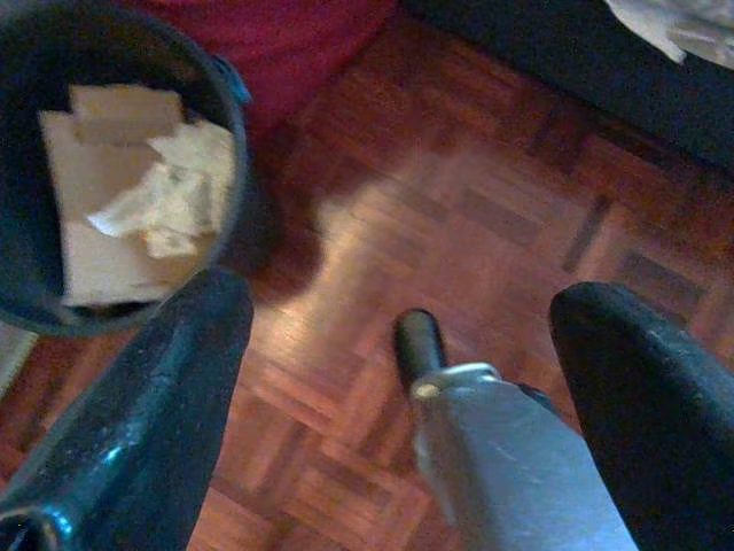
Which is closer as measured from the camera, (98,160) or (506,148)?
(98,160)

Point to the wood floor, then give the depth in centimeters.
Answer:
(458,231), 66.3 centimeters

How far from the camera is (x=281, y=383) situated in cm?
65.5

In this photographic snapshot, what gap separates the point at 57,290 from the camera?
0.48m

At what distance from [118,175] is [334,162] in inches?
11.24

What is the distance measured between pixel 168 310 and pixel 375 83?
667 millimetres

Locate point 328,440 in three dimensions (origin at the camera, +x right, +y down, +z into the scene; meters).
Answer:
(-0.052, 0.231, 0.646)

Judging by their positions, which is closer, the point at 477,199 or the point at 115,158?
the point at 115,158

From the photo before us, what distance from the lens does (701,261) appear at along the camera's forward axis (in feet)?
2.13

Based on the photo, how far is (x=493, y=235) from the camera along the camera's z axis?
661 mm

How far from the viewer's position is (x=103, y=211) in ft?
1.65

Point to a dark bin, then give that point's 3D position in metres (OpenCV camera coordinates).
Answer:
[235,160], at (-0.114, -0.101, 0.403)

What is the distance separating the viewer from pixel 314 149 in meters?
0.68

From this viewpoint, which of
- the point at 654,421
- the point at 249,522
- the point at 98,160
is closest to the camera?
the point at 654,421

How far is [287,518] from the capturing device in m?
0.64

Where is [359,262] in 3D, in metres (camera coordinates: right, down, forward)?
(-0.009, -0.019, 0.665)

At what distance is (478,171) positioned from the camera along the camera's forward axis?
0.67 metres

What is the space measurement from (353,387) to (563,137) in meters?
0.47

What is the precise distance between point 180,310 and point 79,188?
0.52 metres
